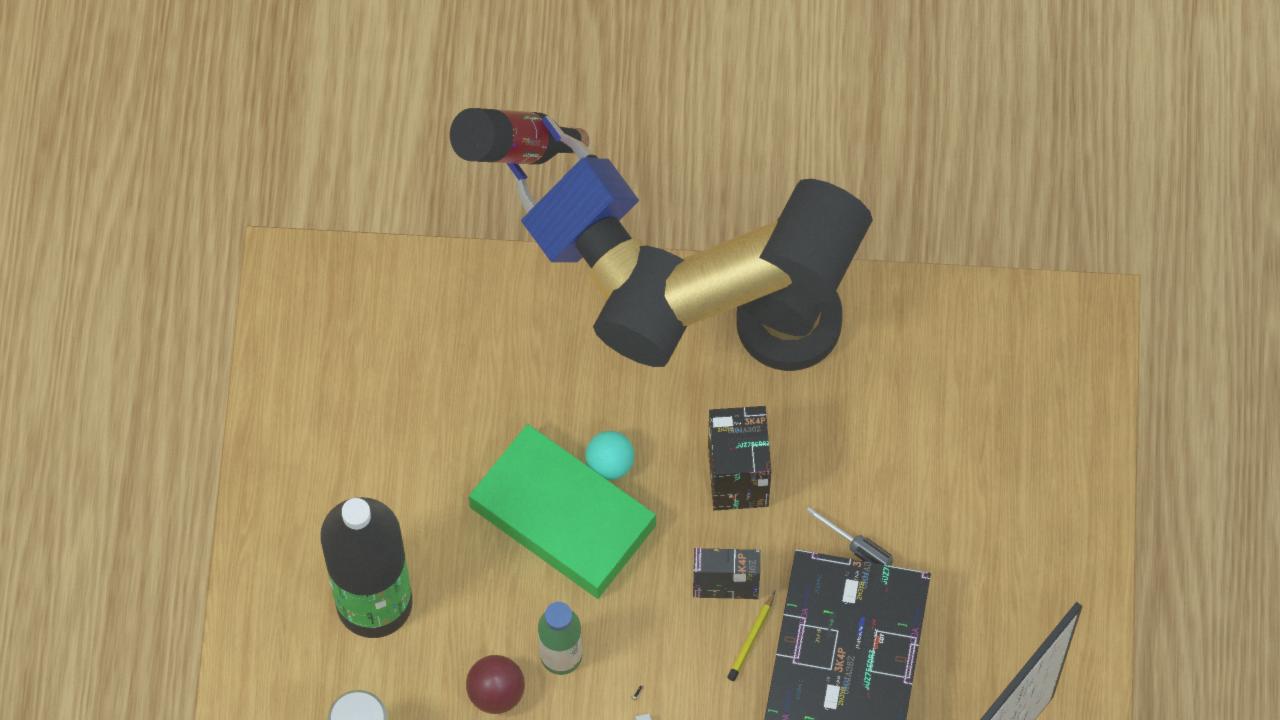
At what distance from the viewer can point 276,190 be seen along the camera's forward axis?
5.564 metres

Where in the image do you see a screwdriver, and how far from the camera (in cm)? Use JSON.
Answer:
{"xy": [859, 544], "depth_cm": 464.8}

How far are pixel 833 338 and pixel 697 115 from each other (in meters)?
0.939

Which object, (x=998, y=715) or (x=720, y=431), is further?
(x=720, y=431)

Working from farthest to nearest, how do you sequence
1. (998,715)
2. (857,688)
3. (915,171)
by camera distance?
(915,171) > (857,688) > (998,715)

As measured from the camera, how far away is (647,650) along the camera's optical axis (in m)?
4.626

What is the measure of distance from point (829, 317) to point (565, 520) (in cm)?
39.7

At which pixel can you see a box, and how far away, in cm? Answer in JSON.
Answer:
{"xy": [739, 458], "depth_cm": 458.1}

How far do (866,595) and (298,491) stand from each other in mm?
669

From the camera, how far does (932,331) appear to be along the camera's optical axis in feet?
15.644

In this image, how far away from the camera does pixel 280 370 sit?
475.2 centimetres

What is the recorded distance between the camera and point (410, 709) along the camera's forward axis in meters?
4.601

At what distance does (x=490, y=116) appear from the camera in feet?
14.897

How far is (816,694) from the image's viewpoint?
4.545 m

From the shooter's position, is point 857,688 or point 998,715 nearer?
point 998,715

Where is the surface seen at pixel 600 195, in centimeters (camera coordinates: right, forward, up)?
(-4.4, 456.6, 18.5)

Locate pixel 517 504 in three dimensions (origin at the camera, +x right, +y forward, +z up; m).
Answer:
(-0.140, 4.646, -0.165)

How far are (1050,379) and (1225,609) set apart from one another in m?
0.728

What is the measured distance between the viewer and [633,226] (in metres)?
5.543
